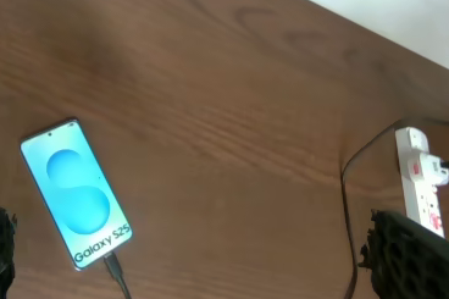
Operator: If a marble started at the phone and rolled straight toward the left edge of the photo, would it cross the photo's centre line?
Robot: no
Operator: From the camera's view, to catch the phone before it topples sideways into the white adapter, put the support on its left or right side?
Robot: right
Operator: If someone looks at a mirrored copy of this photo, which side, right or left, should they search for the white adapter?
Robot: left
Operator: Suppose a radar at the camera lens pinged once. Would the echo off the phone arrive before the echo off the white adapter?
Robot: yes
